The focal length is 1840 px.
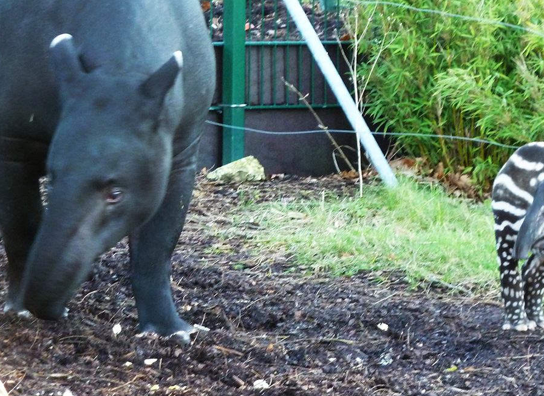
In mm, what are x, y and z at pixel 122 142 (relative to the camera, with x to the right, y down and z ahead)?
(-467, -173, 5753)

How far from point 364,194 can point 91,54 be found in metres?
8.22

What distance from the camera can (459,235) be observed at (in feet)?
39.2

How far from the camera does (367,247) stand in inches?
450

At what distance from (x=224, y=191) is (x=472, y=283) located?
466 centimetres

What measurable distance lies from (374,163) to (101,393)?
320 inches

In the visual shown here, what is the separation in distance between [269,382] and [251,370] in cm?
22

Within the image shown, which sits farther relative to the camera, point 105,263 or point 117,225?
point 105,263

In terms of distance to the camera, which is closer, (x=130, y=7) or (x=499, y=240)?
(x=130, y=7)

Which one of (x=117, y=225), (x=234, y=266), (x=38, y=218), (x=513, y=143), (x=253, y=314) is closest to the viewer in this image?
(x=117, y=225)

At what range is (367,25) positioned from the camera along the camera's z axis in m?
14.9

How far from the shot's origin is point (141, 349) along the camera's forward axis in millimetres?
7318

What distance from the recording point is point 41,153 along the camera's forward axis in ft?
23.4

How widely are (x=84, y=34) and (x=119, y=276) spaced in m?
3.51

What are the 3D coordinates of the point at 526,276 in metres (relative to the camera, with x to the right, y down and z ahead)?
(1.17, 0.36, 8.44)

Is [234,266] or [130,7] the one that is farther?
[234,266]

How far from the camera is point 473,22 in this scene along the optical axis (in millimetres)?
13923

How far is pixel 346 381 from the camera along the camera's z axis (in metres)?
7.14

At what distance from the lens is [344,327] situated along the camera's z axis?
8.62 metres

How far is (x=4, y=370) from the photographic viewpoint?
6.39 metres

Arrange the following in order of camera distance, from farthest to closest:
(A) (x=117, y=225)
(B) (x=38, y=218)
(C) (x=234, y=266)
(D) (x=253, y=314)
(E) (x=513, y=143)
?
(E) (x=513, y=143) → (C) (x=234, y=266) → (D) (x=253, y=314) → (B) (x=38, y=218) → (A) (x=117, y=225)

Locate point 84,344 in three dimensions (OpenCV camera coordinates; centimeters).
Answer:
(-75, 59, 736)

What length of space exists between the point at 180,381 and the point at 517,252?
1.56 meters
